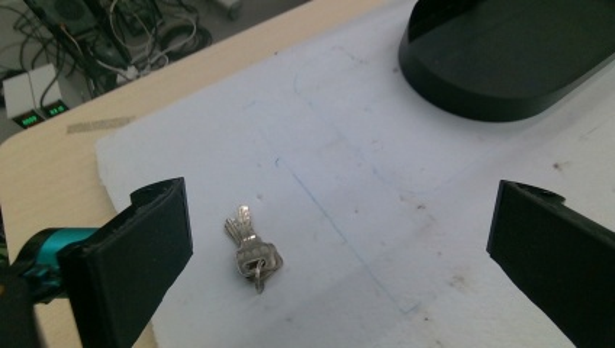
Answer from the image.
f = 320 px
**What's the camera depth reading for the white mat at <377, 218> in millimetres? Digits only.**
227

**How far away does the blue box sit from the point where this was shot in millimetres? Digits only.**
blue box not found

**Point to the keys, then give the depth in millimetres.**
<251, 245>, 213 mm

**What depth does the camera see the spot at pixel <19, 179> at in millimetres? Digits only.**
277

